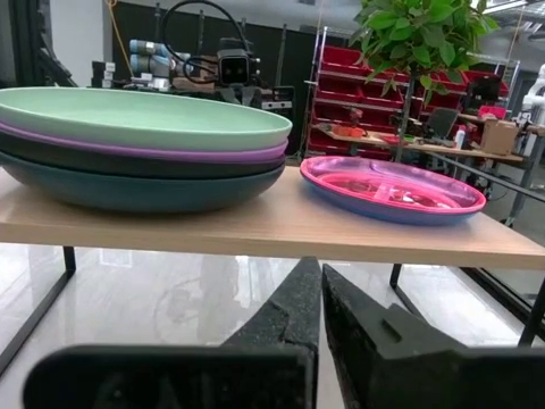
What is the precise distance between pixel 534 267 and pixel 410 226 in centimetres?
8.3

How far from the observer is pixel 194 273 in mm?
432

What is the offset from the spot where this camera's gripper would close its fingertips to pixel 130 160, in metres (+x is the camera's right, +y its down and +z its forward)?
(-0.082, -0.041, 0.072)

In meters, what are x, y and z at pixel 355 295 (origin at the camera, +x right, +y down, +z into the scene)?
(0.018, 0.019, 0.077)

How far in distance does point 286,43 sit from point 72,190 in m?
3.96

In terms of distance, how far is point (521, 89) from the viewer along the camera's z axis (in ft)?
14.33

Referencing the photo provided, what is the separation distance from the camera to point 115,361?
0.119ft

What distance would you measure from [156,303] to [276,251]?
0.686 feet

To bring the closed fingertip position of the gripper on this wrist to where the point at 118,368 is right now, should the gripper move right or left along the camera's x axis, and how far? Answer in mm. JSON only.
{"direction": "left", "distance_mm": 28}

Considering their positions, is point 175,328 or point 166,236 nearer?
point 166,236

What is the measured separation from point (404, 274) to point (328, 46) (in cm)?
378.6

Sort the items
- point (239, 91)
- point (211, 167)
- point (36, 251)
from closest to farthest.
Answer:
point (211, 167) < point (36, 251) < point (239, 91)

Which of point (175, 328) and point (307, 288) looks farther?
point (175, 328)

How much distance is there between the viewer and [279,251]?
0.21 metres

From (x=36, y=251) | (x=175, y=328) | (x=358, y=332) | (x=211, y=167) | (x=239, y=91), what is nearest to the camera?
(x=358, y=332)

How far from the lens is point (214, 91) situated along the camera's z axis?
567mm

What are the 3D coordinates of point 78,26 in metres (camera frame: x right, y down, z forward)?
(-1.634, -1.501, 3.125)

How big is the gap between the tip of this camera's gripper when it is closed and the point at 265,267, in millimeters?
359

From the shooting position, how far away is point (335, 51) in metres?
3.81

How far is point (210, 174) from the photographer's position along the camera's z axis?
19.5 centimetres

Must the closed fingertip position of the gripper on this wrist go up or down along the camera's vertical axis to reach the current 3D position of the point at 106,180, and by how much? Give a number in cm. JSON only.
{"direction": "up", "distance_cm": 3.2}

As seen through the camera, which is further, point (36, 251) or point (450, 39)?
point (450, 39)

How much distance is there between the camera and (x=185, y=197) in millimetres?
197

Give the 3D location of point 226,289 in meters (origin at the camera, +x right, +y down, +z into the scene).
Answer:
(-0.050, 0.093, 0.406)

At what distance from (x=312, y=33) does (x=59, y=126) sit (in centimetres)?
403.7

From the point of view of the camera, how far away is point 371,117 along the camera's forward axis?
11.908ft

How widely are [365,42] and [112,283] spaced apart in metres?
0.55
